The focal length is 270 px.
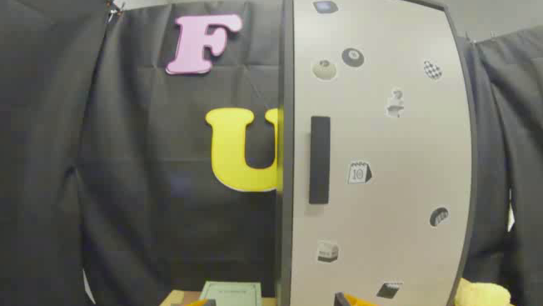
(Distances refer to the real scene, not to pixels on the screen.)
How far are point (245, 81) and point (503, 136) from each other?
1261 millimetres

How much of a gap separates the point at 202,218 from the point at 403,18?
34.90 inches

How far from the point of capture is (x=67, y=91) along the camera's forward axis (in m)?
0.733

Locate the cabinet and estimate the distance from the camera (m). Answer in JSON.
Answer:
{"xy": [381, 164], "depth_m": 0.432}

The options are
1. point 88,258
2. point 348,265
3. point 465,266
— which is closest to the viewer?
point 348,265

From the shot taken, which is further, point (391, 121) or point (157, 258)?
point (157, 258)

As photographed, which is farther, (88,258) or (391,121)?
(88,258)

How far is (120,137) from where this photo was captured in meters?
0.858

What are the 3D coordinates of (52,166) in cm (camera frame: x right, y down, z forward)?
(-72.1, 3.5, 65.8)

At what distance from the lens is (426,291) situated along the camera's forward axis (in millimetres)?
418

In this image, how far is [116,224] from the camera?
0.813 metres

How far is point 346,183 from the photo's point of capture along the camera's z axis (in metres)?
0.427

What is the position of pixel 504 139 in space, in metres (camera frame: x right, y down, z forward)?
(1.154, -0.100, 0.946)

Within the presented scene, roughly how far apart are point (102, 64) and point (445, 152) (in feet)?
3.912

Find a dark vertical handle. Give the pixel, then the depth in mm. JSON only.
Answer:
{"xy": [319, 160], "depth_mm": 413}

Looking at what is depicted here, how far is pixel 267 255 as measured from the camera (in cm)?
86.2

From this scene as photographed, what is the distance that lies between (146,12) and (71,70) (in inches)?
19.32

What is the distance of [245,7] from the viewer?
1.027 m

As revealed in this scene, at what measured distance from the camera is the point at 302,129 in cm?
42.9
